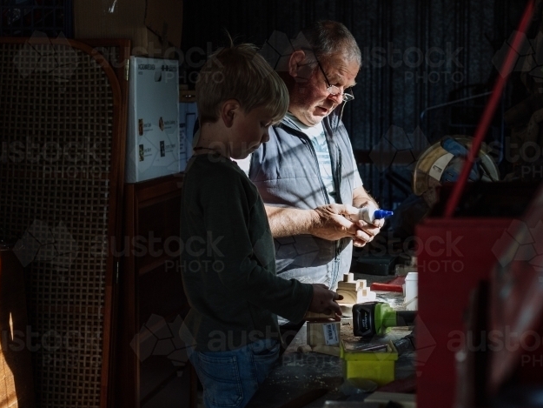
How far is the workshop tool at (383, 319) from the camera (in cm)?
224.6
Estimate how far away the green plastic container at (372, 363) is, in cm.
191.8
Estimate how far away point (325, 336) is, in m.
2.279
